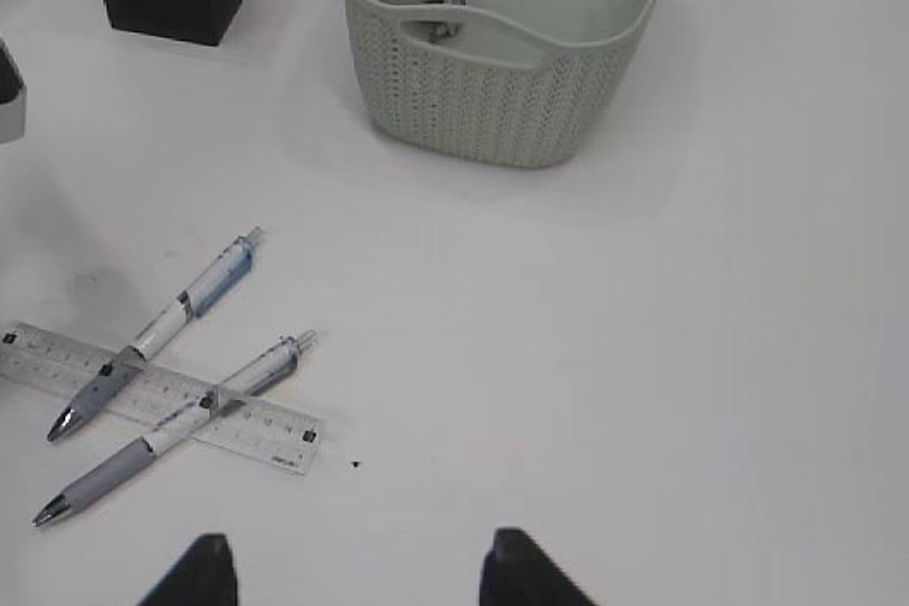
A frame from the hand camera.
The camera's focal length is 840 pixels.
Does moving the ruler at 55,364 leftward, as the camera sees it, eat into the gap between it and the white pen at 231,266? no
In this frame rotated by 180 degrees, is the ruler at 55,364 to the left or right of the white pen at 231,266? right
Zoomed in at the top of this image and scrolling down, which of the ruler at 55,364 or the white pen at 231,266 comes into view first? the white pen
